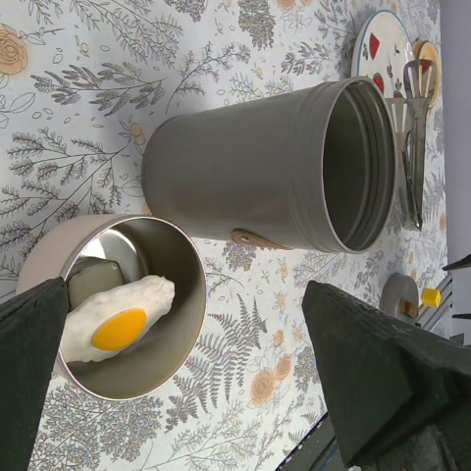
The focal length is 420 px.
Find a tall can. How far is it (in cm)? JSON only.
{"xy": [236, 173], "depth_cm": 26.5}
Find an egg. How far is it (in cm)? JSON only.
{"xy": [120, 312], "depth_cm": 26.5}
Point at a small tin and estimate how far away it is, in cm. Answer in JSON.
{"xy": [187, 265], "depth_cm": 30.1}
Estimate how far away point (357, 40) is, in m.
0.53
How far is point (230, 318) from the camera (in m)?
0.42
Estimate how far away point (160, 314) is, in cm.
30.8
